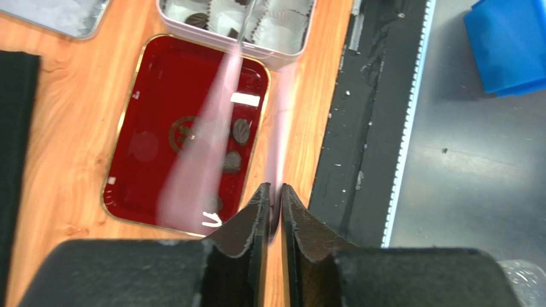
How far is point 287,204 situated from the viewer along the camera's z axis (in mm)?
109

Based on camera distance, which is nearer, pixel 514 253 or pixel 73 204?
pixel 73 204

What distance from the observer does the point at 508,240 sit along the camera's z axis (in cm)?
43.0

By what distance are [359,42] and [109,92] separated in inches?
13.94

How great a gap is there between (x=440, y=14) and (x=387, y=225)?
0.34 meters

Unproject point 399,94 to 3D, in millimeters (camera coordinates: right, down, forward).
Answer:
(183, -92, 412)

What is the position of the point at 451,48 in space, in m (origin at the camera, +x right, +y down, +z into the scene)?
(0.274, -0.168, 0.430)

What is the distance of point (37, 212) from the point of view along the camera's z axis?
1.101 ft

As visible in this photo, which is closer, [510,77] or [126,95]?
[126,95]

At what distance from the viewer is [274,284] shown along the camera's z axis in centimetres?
37.6

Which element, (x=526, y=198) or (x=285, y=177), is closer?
(x=285, y=177)

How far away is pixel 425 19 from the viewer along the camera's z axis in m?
0.43

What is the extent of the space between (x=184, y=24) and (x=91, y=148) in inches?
7.68

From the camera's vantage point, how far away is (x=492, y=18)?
39.0cm

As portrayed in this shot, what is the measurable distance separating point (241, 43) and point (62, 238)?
12.82 inches

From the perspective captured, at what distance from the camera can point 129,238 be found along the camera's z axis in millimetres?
351

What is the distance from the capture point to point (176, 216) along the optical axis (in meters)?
0.36
